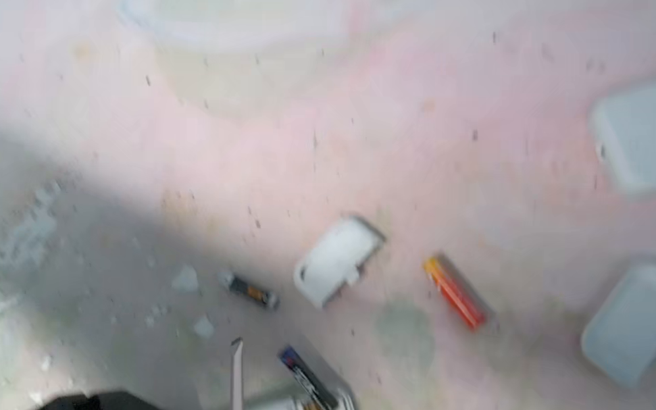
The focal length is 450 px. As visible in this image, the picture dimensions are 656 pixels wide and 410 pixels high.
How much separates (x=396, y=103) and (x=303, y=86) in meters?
0.07

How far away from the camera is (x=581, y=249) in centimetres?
27.6

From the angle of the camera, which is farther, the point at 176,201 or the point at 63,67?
the point at 63,67

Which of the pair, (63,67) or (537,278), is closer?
(537,278)

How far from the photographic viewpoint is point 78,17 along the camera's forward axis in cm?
41.2

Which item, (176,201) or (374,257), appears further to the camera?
(176,201)

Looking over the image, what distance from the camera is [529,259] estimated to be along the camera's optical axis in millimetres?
278

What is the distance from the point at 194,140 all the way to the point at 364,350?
0.19m

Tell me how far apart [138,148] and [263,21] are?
132mm

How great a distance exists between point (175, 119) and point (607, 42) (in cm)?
27.3

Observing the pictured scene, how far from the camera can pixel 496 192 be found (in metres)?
0.29

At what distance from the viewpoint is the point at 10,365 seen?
30.1 cm

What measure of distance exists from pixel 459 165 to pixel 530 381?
12.0cm

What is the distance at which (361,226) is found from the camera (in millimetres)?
289

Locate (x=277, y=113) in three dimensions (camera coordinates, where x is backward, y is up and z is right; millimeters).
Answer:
(-339, 58, -39)

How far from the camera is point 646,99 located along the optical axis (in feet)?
0.93

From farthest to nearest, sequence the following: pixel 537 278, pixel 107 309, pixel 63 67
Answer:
pixel 63 67 > pixel 107 309 > pixel 537 278

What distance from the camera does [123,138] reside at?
35.6 centimetres

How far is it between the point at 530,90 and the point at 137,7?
31.0 cm

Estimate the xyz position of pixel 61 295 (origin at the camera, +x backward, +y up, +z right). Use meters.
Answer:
(-0.315, -0.064, -0.205)

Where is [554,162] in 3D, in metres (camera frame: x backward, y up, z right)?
(-0.296, 0.019, 0.121)

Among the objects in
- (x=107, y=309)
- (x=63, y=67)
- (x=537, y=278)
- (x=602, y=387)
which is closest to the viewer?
(x=602, y=387)

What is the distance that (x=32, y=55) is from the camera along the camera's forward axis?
40.9 cm
